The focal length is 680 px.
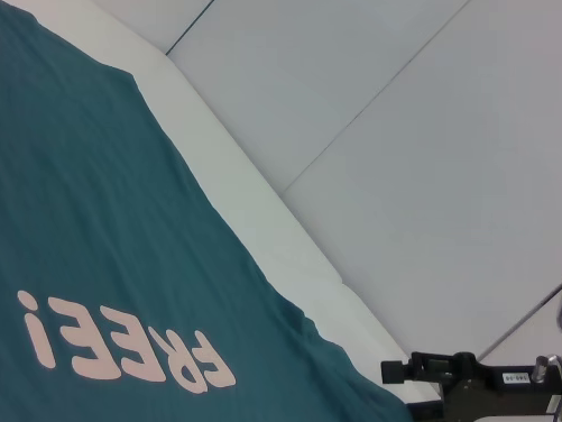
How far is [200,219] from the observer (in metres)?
0.67

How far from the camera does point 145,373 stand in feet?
1.28

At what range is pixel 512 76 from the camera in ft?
3.10

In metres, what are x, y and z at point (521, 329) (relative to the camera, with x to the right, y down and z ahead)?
(0.300, 0.148, 0.883)

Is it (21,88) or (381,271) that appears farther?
(381,271)

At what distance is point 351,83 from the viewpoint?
3.484ft

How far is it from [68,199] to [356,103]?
651mm

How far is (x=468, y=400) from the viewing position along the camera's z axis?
0.63m

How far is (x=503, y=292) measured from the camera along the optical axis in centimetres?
90.3

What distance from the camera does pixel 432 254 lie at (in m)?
0.95

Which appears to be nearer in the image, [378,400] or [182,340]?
[182,340]

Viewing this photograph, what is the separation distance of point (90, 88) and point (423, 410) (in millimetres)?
465

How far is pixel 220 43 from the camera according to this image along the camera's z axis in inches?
47.00

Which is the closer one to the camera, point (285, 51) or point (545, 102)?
point (545, 102)

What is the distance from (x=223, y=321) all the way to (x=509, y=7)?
668mm

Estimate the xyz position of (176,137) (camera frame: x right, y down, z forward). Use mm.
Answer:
(-132, -93, 858)

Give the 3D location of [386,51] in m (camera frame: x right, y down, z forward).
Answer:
(0.159, -0.242, 1.039)

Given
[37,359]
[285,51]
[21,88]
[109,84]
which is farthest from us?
[285,51]

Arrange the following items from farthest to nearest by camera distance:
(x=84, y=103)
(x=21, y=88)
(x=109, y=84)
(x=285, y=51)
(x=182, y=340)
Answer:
(x=285, y=51) → (x=109, y=84) → (x=84, y=103) → (x=21, y=88) → (x=182, y=340)

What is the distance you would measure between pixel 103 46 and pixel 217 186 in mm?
269

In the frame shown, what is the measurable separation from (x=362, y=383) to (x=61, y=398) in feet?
1.17

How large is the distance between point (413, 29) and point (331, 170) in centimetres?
23.9

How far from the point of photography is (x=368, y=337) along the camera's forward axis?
84.3 centimetres
